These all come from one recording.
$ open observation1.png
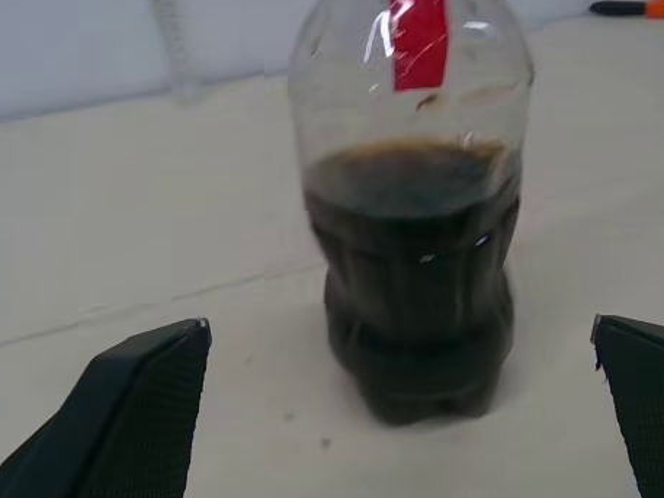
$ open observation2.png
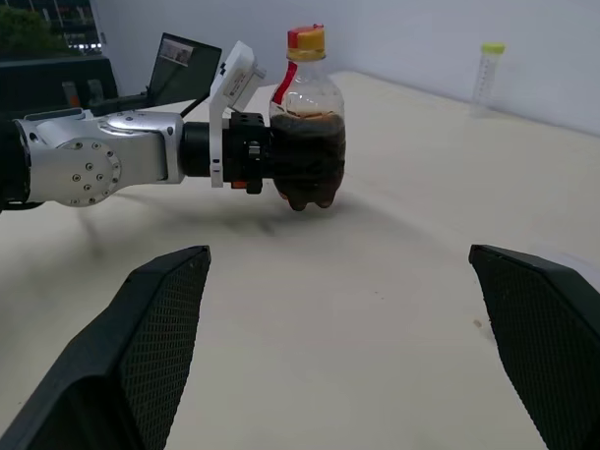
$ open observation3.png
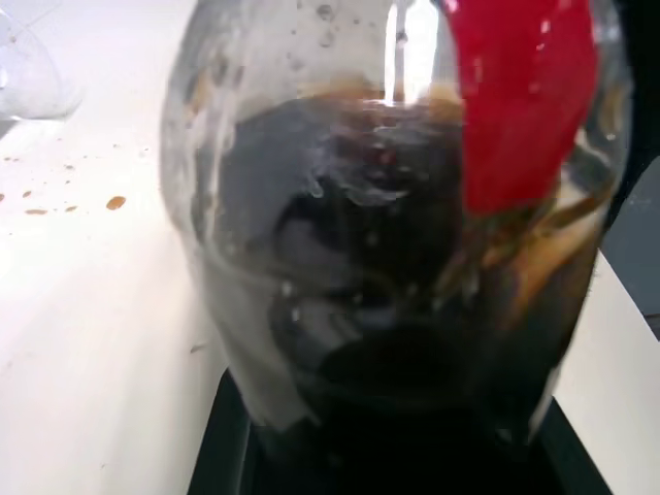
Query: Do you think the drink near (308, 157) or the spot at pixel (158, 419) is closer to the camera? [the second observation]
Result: the spot at pixel (158, 419)
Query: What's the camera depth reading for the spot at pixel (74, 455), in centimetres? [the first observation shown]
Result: approx. 6cm
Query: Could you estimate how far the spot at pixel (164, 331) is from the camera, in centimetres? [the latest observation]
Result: approx. 15cm
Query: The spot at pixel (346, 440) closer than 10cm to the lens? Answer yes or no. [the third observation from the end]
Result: no
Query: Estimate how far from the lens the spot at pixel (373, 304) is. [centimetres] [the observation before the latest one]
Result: approx. 28cm
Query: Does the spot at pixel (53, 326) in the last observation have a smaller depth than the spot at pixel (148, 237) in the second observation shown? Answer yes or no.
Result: yes
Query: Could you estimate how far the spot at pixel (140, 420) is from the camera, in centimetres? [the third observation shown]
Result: approx. 13cm
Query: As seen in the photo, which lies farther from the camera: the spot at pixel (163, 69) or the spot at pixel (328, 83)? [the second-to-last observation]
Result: the spot at pixel (163, 69)
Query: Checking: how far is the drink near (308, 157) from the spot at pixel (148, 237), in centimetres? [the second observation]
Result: approx. 16cm
